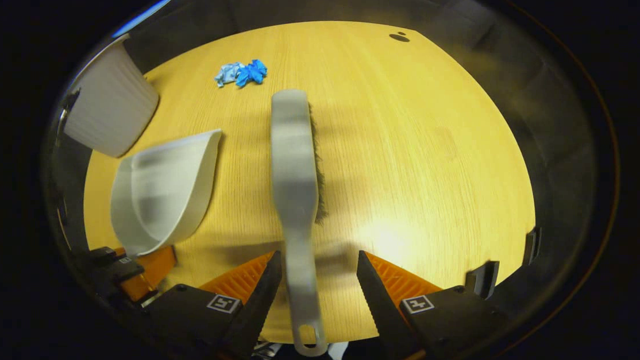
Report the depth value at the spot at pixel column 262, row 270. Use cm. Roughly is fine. 11 cm.
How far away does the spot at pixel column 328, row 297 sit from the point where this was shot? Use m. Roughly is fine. 0.15 m.
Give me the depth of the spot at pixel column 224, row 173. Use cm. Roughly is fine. 19 cm.
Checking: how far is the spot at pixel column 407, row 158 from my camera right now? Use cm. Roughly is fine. 19 cm.
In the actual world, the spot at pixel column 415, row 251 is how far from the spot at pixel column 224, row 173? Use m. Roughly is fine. 0.23 m.
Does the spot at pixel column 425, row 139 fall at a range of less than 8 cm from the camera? No.
